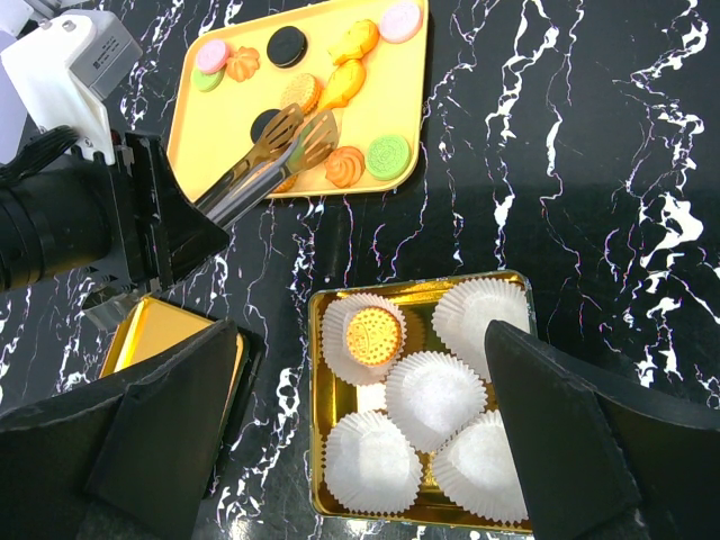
Input: How far apart are the point at column 252, row 518 and the point at column 666, row 56 in real space, point to point, in mm? Number only.
Output: 523
Input: Is it the case that the point at column 252, row 518 is closer to the camera than the point at column 86, row 180? (Y/N)
Output: N
Input: Distance from the point at column 425, row 513 to the point at column 86, row 180, in mm? Number only.
Output: 307
Input: How far is the point at column 425, row 513 from where the picture was taken, in mm? Number only.
Output: 311
Input: Which is nearer in depth, the point at column 218, row 128 or the point at column 666, row 56?
Output: point at column 666, row 56
Input: does the point at column 161, row 424 exceed 200 mm in distance from the camera
(Y/N)
Output: N
